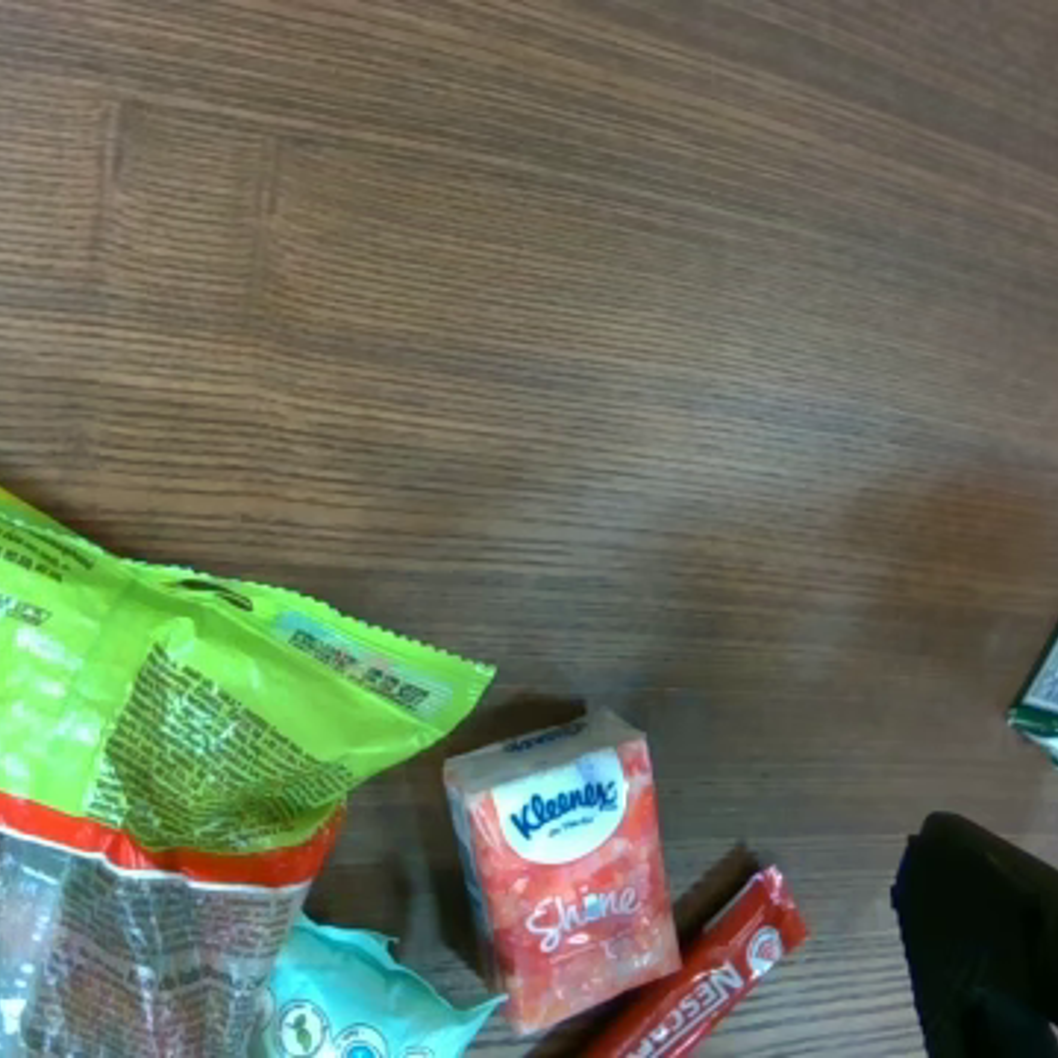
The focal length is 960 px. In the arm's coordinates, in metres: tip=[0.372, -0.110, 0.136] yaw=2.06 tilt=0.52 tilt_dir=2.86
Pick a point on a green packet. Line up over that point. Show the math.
Green packet: at (124, 706)
Going straight down, the gripper lands at: (232, 648)
Gap right in the picture ≈ -0.022 m
Gap up in the picture ≈ -0.009 m
Picture right, in the arm's axes = (cos(yaw), sin(yaw)) = (cos(2.06), sin(2.06)) = (-0.470, 0.883)
Picture up, in the arm's axes = (-sin(yaw), cos(yaw)) = (-0.883, -0.470)
Move = gap right × picture right + gap up × picture up = -0.022 × (-0.470, 0.883) + (-0.009) × (-0.883, -0.470) = (0.018, -0.015) m
Target = tip + move = (0.372, -0.110) + (0.018, -0.015) = (0.390, -0.125) m
Length of the move = √(0.018² + (-0.015)²) = 0.023 m
Lined up already (within 0.02 m)? 0.023 ≥ 0.02, so no
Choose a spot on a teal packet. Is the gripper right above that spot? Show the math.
Teal packet: at (354, 1009)
Going straight down, the gripper lands at: (232, 648)
Gap right in the picture ≈ 0.031 m
Gap up in the picture ≈ -0.096 m
Picture right, in the arm's axes = (cos(yaw), sin(yaw)) = (cos(2.06), sin(2.06)) = (-0.470, 0.883)
Picture up, in the arm's axes = (-sin(yaw), cos(yaw)) = (-0.883, -0.470)
Move = gap right × picture right + gap up × picture up = 0.031 × (-0.470, 0.883) + (-0.096) × (-0.883, -0.470) = (0.070, 0.072) m
Target = tip + move = (0.372, -0.110) + (0.070, 0.072) = (0.442, -0.038) m
Length of the move = √(0.070² + 0.072²) = 0.100 m
Lined up (within 0.02 m)? 0.100 ≥ 0.02, so no
